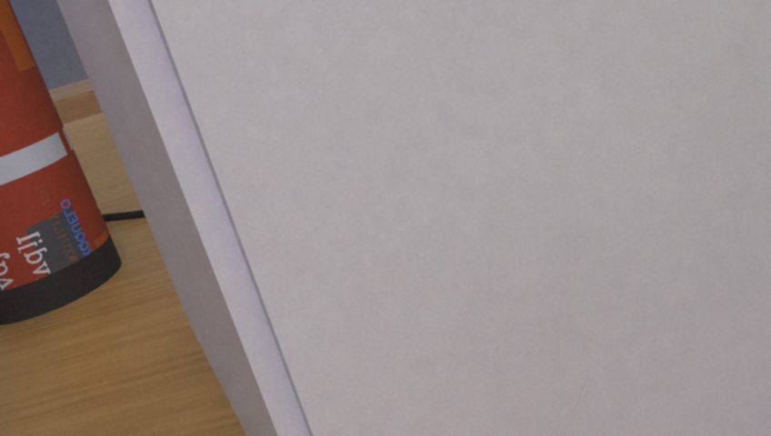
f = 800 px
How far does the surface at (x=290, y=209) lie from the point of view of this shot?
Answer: 100 millimeters.
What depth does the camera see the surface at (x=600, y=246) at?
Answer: 121 millimeters.
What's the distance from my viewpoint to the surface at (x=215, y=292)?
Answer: 114 millimeters.
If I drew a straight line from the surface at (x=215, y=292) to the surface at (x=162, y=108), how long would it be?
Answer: 31 millimeters.
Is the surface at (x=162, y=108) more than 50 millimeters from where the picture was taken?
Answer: Yes.
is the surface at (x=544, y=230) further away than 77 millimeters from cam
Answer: Yes.
